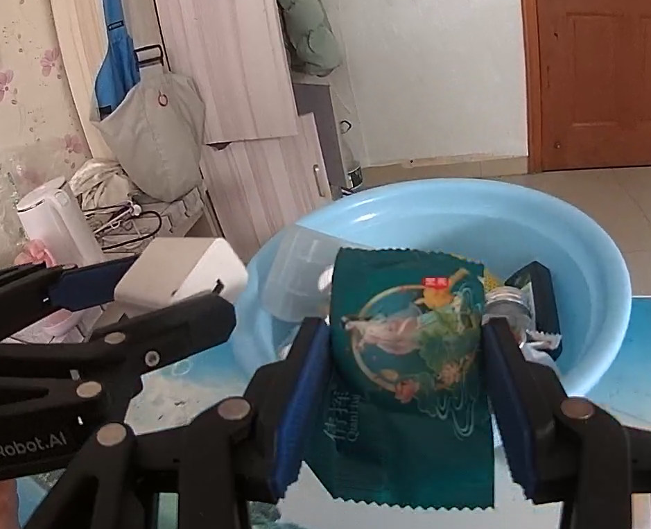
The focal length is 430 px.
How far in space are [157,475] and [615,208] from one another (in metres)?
1.61

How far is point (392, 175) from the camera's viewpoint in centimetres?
174.5

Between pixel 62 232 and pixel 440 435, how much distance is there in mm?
761

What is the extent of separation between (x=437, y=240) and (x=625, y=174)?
1.57 meters

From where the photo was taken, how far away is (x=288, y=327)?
0.913 ft

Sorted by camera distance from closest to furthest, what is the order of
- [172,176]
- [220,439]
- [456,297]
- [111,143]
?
[220,439] < [456,297] < [111,143] < [172,176]

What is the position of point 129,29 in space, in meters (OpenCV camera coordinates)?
(-0.517, -0.553, 0.866)

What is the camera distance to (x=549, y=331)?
24.3cm

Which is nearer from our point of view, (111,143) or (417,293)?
(417,293)

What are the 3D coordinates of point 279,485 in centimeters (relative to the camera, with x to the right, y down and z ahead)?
(-1.0, 4.1, 7.2)

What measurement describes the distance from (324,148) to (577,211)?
1.17 meters

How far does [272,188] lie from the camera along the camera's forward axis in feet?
3.91

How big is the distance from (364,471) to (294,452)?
0.04m

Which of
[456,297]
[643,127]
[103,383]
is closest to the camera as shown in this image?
[103,383]

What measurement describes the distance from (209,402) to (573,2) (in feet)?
5.38

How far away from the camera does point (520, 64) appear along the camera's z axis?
1346 mm

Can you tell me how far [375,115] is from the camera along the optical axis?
162.3 cm

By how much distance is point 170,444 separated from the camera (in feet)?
0.26

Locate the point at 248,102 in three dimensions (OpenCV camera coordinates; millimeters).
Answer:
(-195, -379, 958)

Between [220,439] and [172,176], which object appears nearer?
[220,439]

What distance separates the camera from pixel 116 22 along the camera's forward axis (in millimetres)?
852

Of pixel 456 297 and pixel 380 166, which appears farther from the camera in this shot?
pixel 380 166

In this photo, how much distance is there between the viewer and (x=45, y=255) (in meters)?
0.62
